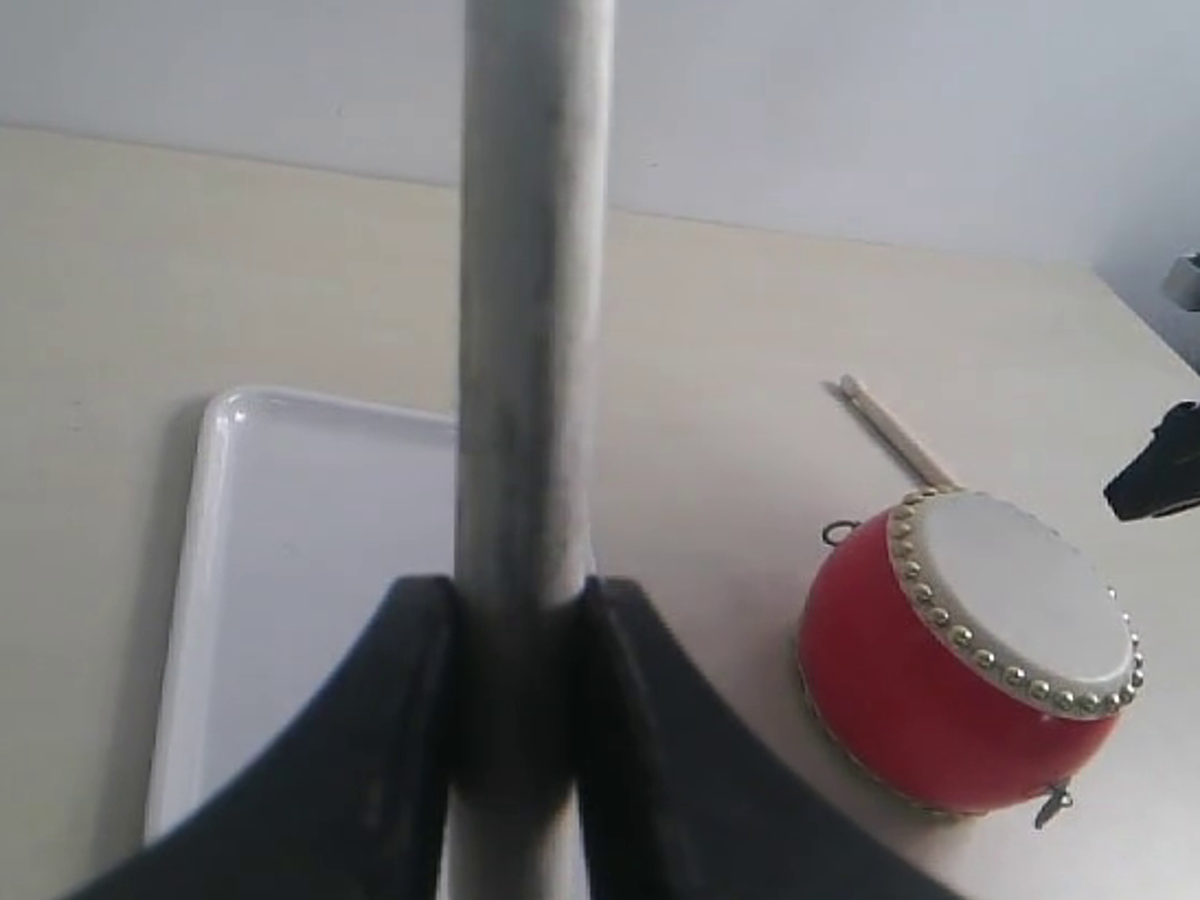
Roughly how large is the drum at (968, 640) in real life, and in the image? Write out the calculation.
True span ≈ 14.4 cm
Opposite edges: (881, 780), (1041, 525)
Apparent span = √((1041 − 881)² + (780 − 525)²) = 301 px
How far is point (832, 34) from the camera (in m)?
0.762
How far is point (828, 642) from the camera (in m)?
0.511
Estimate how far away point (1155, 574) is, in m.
0.721
